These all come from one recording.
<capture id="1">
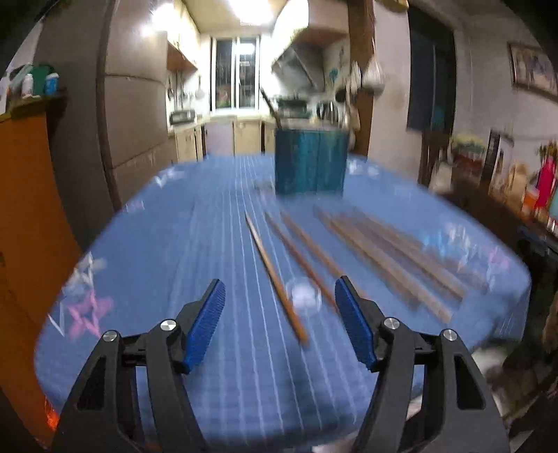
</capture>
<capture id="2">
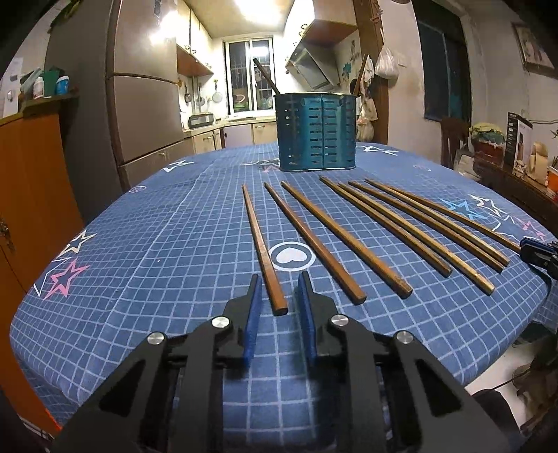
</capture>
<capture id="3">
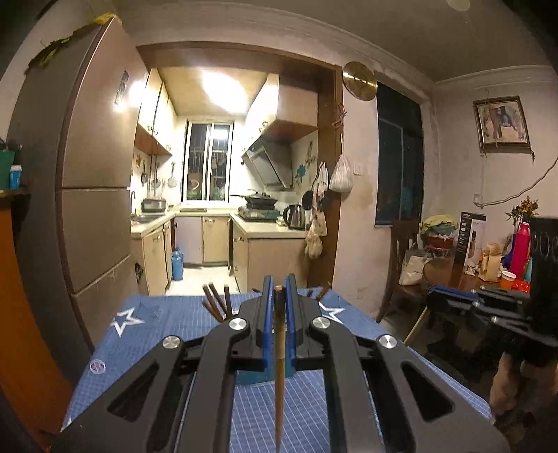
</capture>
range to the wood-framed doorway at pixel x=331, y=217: 1.48m
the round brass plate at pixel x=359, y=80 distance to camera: 1.29m
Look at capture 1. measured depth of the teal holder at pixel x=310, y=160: 0.36m
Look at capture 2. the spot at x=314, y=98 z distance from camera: 0.30m
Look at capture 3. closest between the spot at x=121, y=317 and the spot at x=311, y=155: the spot at x=121, y=317
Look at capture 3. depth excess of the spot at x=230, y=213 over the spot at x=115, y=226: 2.04m
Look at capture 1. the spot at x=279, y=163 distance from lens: 0.36m
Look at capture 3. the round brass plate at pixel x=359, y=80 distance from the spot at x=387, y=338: 1.83m
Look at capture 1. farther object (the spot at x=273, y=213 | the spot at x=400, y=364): the spot at x=273, y=213
